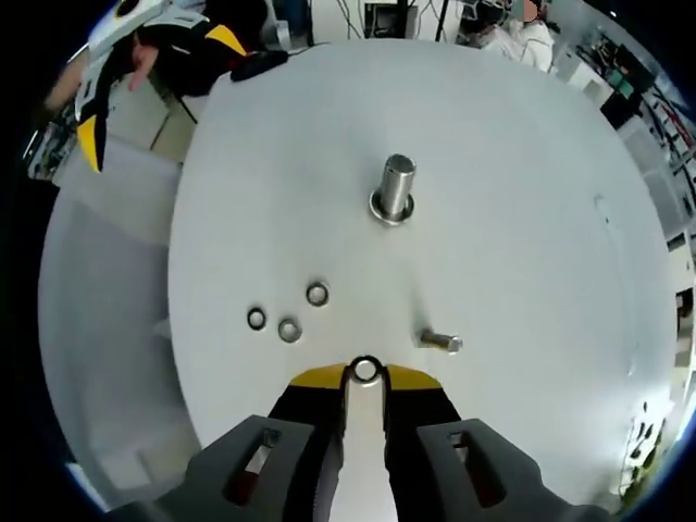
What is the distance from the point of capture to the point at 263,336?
169 mm

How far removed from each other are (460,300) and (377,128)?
19.3 centimetres

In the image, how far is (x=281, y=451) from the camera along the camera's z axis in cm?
4.7

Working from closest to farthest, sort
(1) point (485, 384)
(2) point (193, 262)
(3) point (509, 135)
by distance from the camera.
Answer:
(1) point (485, 384) → (2) point (193, 262) → (3) point (509, 135)

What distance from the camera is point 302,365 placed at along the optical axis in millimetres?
163

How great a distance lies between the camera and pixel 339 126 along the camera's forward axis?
0.22m

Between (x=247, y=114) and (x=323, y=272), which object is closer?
(x=323, y=272)

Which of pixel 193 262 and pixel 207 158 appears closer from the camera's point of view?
pixel 193 262

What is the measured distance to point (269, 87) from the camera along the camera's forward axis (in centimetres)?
25.5

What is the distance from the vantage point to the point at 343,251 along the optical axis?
0.605 ft

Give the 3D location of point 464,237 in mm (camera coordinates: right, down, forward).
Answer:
(95, -25, 184)

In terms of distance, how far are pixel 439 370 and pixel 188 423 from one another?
25.4 centimetres

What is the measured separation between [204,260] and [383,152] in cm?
20.3

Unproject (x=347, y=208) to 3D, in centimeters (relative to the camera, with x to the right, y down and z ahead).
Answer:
(-0.7, -5.0, 19.4)

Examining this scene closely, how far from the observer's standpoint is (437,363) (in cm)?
16.0

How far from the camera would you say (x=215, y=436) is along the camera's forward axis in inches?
5.66

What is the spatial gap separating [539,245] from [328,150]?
0.779 feet
